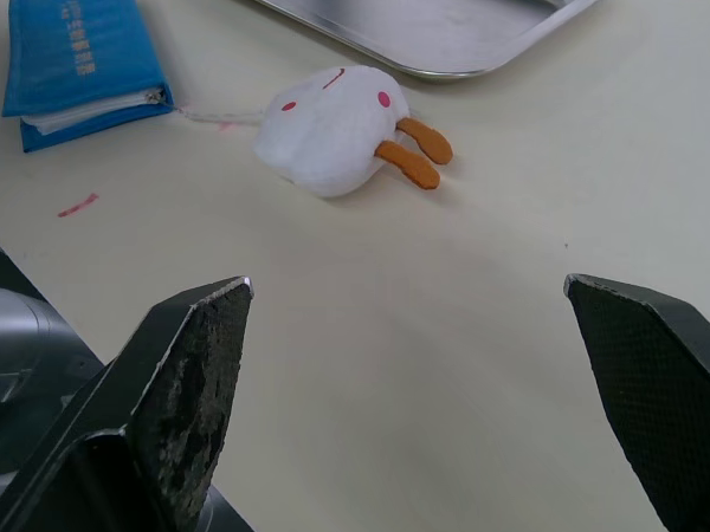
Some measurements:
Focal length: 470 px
Is the spot at pixel <31, 114> more than 50 centimetres from where the picture was taken? Answer yes or no.
No
Report the depth value at the spot at pixel <23, 98>. Reply in plain English.
Along the camera's viewing axis, the spot at pixel <23, 98> is 26.6 centimetres out.
how far away is the spot at pixel <269, 181> from the camera in this shot
Reply in plain English.
The camera sees the spot at pixel <269, 181> at a depth of 24.0 centimetres.
How far are the spot at pixel <31, 114> and the spot at pixel <46, 93> from each other? Reply in plain English.
In the real scene, the spot at pixel <31, 114> and the spot at pixel <46, 93> are separated by 1.6 centimetres, point to point.
I wonder if the spot at pixel <46, 93> is further away from the camera than the spot at pixel <169, 491>. Answer yes or no.
Yes
